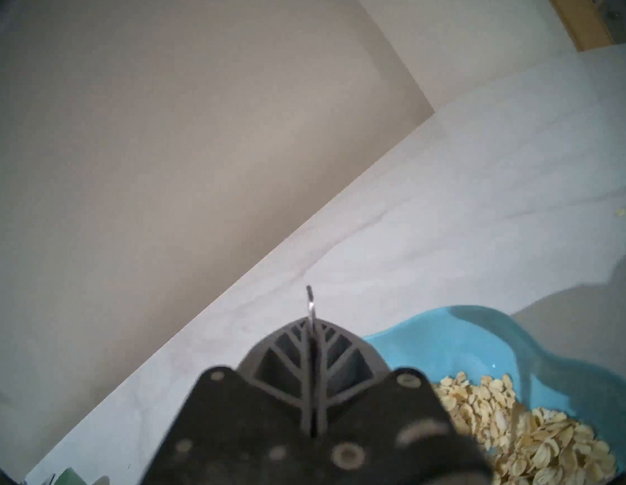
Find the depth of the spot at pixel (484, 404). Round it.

About 0.11 m.

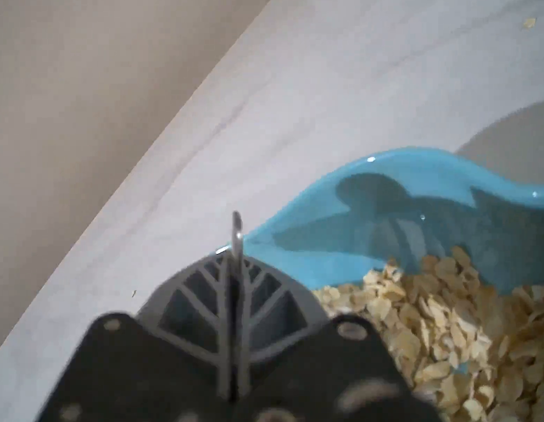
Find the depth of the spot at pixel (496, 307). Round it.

About 0.10 m.

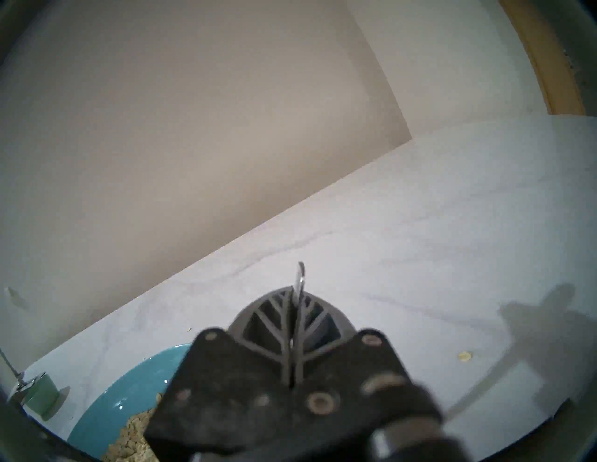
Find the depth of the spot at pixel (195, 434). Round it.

About 0.04 m.

